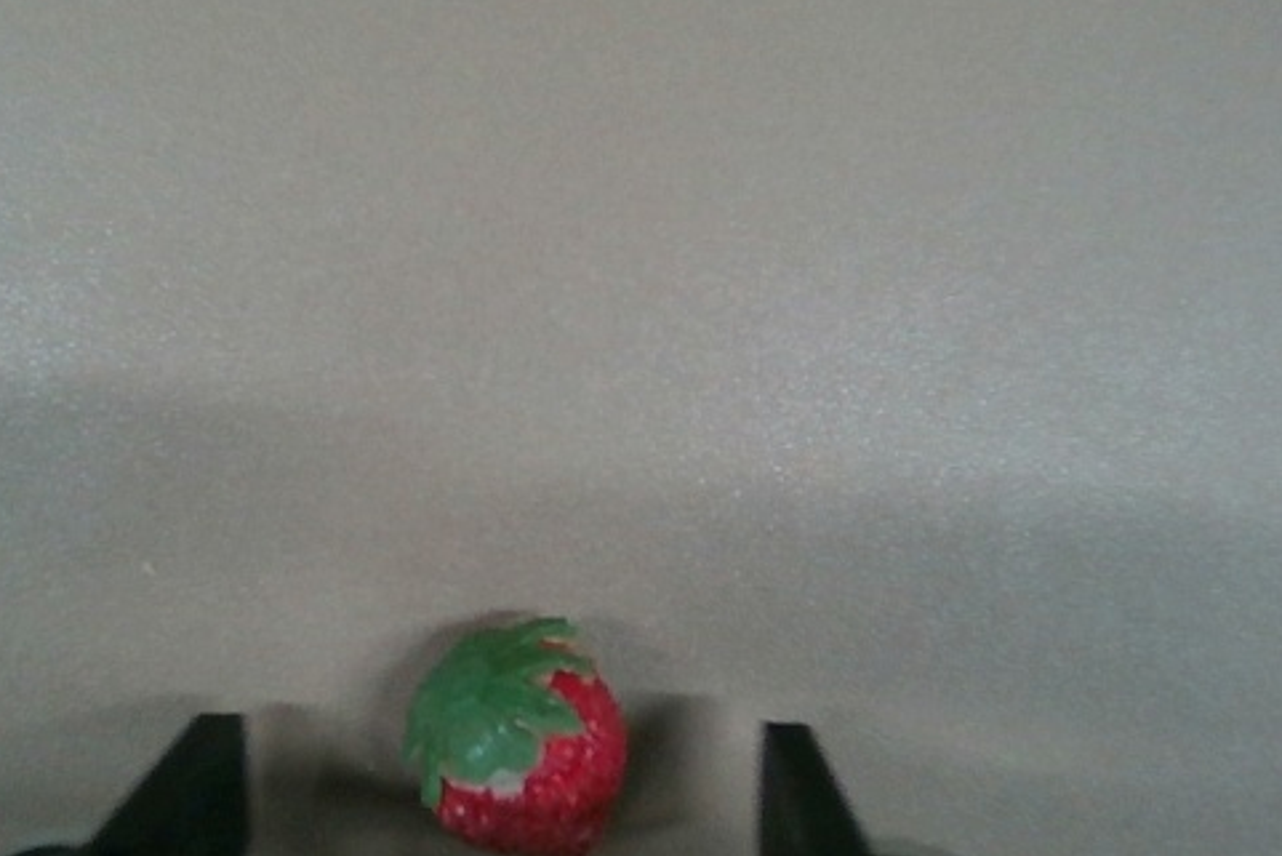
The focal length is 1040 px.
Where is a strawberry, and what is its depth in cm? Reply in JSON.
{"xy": [515, 726], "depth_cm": 13.8}
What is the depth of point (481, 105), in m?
0.162
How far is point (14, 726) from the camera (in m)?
0.152
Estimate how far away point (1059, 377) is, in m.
0.169
